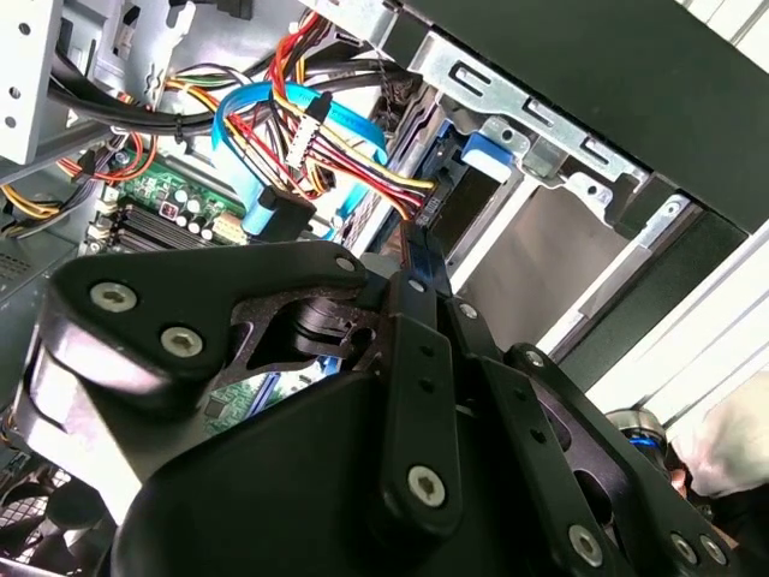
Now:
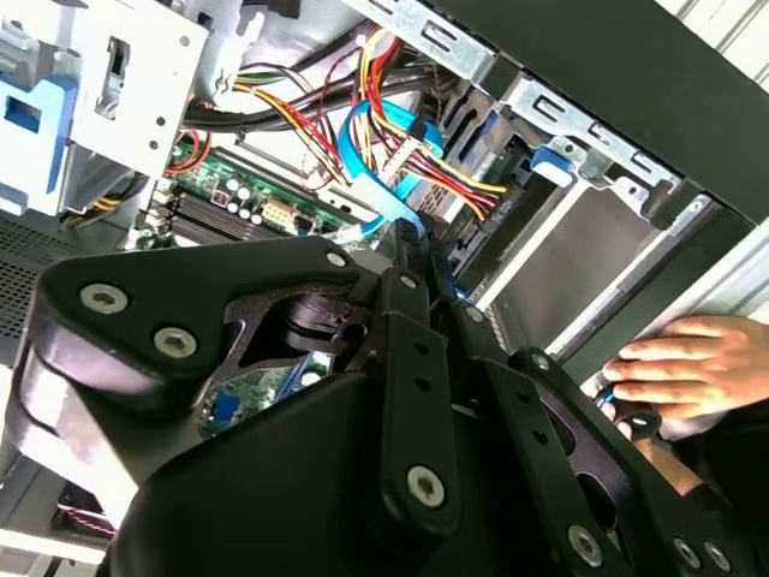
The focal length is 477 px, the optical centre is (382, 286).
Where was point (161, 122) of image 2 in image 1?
[16, 93]
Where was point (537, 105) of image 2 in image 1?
[455, 74]
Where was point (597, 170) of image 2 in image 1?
[550, 166]
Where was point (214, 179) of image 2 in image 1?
[164, 190]
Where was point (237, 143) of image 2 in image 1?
[188, 152]
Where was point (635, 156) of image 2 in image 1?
[585, 143]
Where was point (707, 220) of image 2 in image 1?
[685, 227]
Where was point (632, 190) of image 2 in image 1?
[591, 189]
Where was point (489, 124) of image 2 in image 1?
[429, 117]
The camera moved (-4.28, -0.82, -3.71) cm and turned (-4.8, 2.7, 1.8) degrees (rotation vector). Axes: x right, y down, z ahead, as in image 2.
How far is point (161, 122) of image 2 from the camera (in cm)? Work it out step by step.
Same point in image 1: (16, 93)
Lens distortion: small
Without the rotation = (16, 93) rotated by (4.8, -2.7, -1.8) degrees = (-44, 49)
Disparity in x = -44 - 161 = -205 px
Pixels from centre = -44 - 382 = -426 px
Depth = (focal length * move right - pixels from centre * move ahead) / disparity = (477 * (-4.28) - (-426) * (-3.71)) / (-205) = (-2041.56 - 1580.46) / (-205) = -3622.02 / (-205) = 17.7 cm
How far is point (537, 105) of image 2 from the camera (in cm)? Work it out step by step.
Same point in image 1: (455, 74)
Lens distortion: small
Without the rotation = (455, 74) rotated by (4.8, -2.7, -1.8) degrees = (427, 24)
Disparity in x = 427 - 537 = -110 px
Pixels from centre = 427 - 382 = 45 px
Depth = (focal length * move right - pixels from centre * move ahead) / disparity = (477 * (-4.28) - 45 * (-3.71)) / (-110) = (-2041.56 - (-166.95)) / (-110) = -1874.61 / (-110) = 17.0 cm
